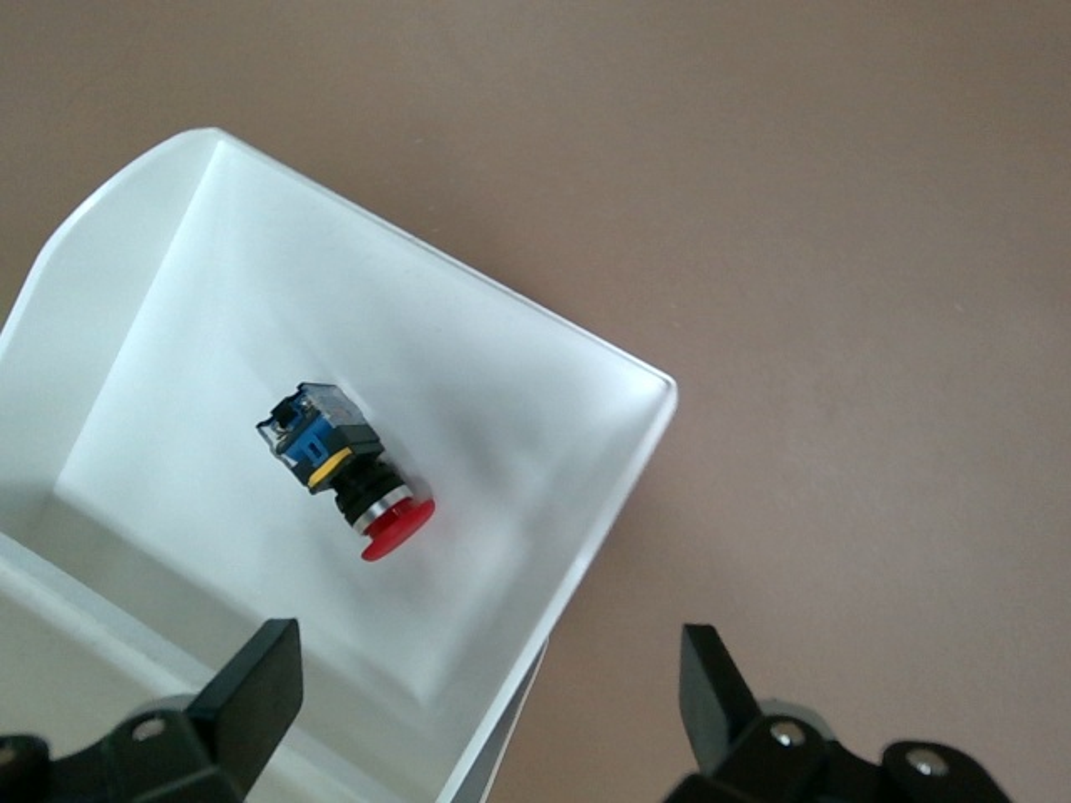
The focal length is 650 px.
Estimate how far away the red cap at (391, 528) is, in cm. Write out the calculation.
True size ≈ 3.6 cm
Edges: (363, 552), (429, 498)
Size in the image = √((429 - 363)² + (552 - 498)²) = 85 px
Distance = focal length · true size / size in the image = 650 · 3.6 / 85 = 27.5 cm
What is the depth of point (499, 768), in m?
0.451
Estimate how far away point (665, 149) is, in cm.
41.3
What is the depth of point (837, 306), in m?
0.396
